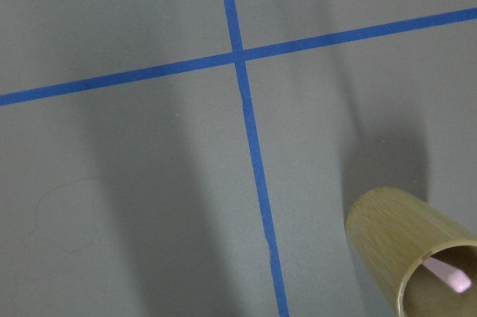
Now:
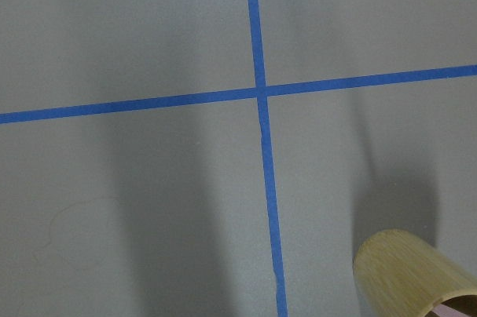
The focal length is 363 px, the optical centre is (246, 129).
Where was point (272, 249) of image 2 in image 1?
[262, 216]
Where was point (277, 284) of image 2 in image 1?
[270, 250]
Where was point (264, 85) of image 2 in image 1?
[241, 49]
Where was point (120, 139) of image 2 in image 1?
[97, 117]
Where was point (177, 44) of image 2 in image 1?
[145, 12]
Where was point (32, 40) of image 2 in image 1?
out of view
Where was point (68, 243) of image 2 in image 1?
[56, 227]
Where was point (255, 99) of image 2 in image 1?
[232, 64]
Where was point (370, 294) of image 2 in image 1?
[362, 253]
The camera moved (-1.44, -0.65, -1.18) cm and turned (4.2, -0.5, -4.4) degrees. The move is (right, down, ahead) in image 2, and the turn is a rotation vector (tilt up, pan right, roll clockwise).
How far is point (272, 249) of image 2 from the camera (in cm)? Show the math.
Same point in image 1: (262, 216)
Lens distortion: small
Without the rotation = (262, 216) rotated by (-4.2, 0.5, 4.4) degrees = (258, 246)
Shift in x = 258 - 272 = -14 px
Pixels from centre = 258 - 246 = 12 px
Depth = (focal length · move right - pixels from centre · move ahead) / shift = (363 · (-1.44) - 12 · (-1.18)) / (-14) = (-522.72 - (-14.16)) / (-14) = -508.56 / (-14) = 36.3 cm
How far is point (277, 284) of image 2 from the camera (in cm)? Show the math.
Same point in image 1: (270, 250)
Lens distortion: small
Without the rotation = (270, 250) rotated by (-4.2, 0.5, 4.4) degrees = (263, 282)
Shift in x = 263 - 277 = -14 px
Pixels from centre = 263 - 246 = 17 px
Depth = (focal length · move right - pixels from centre · move ahead) / shift = (363 · (-1.44) - 17 · (-1.18)) / (-14) = (-522.72 - (-20.06)) / (-14) = -502.66 / (-14) = 35.9 cm
